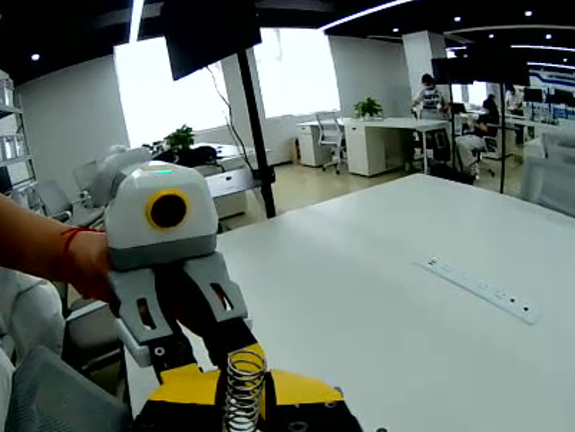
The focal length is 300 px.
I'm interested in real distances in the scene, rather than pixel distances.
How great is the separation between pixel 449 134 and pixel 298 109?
8.751ft

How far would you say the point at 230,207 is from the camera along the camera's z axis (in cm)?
323.6

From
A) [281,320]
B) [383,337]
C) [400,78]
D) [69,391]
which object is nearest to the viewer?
[69,391]

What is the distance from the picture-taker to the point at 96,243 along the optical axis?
0.215 meters

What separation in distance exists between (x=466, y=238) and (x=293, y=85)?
5.017 metres

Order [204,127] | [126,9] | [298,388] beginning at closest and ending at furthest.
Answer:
[298,388] < [126,9] < [204,127]

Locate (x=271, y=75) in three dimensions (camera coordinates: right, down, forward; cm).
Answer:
(-21.4, -243.3, 484.2)

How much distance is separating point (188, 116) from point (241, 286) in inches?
168.29

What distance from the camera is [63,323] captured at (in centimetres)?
73.7

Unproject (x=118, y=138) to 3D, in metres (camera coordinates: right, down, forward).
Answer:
(-2.458, -1.188, 3.871)

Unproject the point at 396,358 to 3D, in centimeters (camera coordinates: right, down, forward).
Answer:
(15.5, 19.0, 36.4)

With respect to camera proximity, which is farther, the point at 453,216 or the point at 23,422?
the point at 453,216

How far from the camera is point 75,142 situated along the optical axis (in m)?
3.559

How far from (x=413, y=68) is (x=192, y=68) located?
5809 mm

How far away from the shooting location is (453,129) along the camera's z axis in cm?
331.4

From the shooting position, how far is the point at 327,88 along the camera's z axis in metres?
5.349

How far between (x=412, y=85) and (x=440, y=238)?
599.4 cm

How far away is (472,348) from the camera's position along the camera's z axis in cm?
34.8

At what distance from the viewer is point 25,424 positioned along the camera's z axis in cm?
15.4

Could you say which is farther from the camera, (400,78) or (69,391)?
(400,78)

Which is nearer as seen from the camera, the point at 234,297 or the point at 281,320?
the point at 234,297

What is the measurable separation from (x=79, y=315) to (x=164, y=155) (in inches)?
61.93

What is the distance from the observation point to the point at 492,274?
49.5 centimetres
